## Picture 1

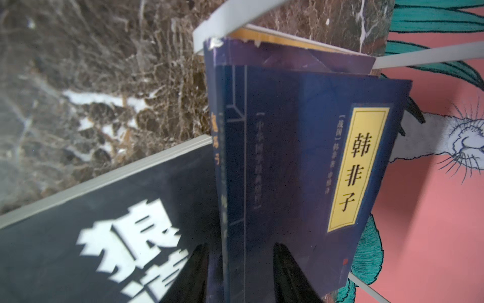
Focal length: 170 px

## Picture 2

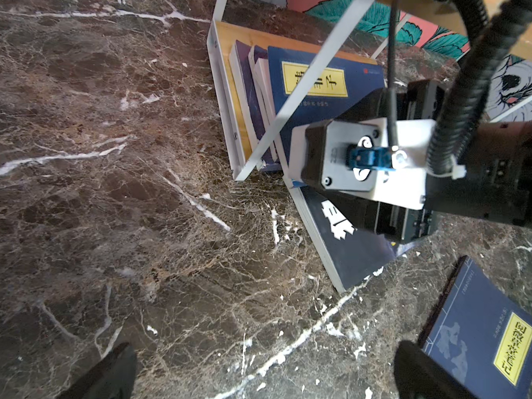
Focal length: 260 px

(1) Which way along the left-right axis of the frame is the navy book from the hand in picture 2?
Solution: right
